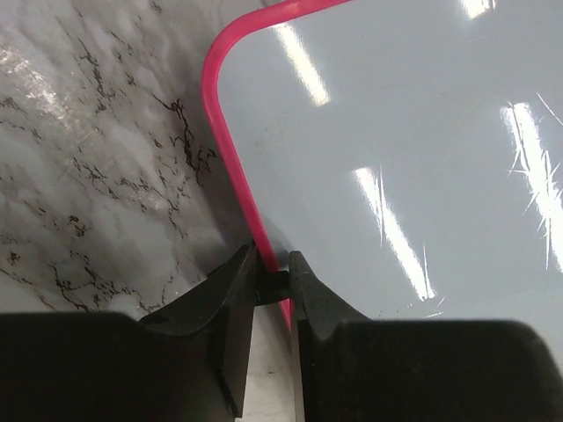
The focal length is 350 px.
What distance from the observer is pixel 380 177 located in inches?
5.76

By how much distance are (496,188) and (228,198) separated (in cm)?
12.4

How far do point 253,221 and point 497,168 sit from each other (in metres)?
0.111

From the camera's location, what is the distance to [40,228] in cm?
11.6

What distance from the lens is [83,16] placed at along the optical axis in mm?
114

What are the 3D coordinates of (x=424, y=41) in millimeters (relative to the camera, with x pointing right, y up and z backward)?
(53, 65, -129)

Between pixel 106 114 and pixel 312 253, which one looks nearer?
pixel 106 114

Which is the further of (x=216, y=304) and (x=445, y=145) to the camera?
(x=445, y=145)

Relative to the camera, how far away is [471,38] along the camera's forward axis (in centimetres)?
13.1

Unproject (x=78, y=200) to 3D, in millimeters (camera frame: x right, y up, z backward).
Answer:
(-74, 5, -123)

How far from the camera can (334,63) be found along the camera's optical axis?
0.128 m

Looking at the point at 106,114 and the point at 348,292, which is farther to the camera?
the point at 348,292

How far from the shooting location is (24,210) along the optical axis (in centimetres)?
11.3

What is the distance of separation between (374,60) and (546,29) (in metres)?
0.077

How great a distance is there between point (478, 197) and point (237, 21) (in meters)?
0.127

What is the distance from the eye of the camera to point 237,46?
12.3cm

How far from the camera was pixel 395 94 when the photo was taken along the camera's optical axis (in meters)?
0.134

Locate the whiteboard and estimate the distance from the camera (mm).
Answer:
[396,132], 140 mm
